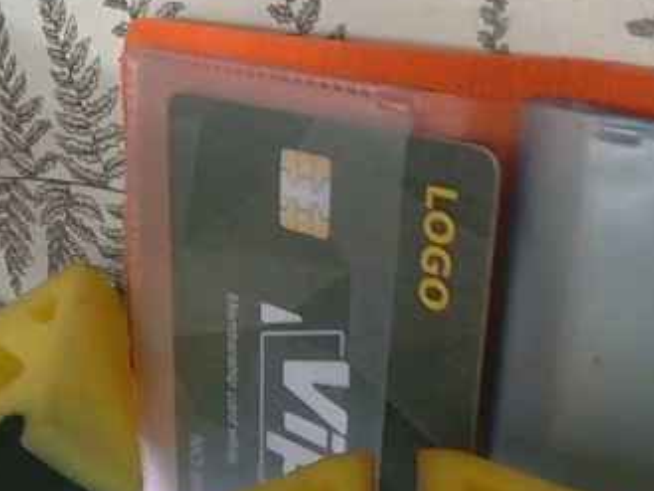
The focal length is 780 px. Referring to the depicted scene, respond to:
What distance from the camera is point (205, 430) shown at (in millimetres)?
136

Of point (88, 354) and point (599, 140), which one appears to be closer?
point (599, 140)

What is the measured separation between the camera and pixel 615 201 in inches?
3.26

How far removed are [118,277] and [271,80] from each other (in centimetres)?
5.8

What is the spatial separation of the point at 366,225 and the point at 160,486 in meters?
0.07

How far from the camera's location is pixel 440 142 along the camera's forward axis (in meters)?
0.10

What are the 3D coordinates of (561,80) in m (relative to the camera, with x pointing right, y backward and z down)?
(0.027, -0.087, -0.019)

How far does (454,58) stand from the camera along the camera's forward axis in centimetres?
9.3

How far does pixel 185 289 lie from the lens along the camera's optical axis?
131 millimetres

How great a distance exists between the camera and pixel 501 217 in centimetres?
9.3

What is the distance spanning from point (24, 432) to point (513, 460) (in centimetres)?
6.7

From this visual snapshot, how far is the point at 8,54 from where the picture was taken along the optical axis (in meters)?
0.15

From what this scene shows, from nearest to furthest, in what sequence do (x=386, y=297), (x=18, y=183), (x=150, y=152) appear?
(x=386, y=297)
(x=150, y=152)
(x=18, y=183)

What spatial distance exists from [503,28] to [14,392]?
86 mm

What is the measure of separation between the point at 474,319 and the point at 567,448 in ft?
0.06

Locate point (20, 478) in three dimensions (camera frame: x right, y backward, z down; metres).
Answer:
(-0.043, -0.114, 0.032)

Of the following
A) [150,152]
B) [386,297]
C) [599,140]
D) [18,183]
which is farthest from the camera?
[18,183]

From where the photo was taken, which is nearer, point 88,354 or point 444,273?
point 444,273

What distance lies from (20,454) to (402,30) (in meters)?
0.08

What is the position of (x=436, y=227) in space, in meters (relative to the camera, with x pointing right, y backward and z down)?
(0.014, -0.097, -0.002)

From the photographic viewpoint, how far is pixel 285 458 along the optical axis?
0.410 feet

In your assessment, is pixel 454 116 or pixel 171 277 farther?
pixel 171 277

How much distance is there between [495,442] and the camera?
101 millimetres
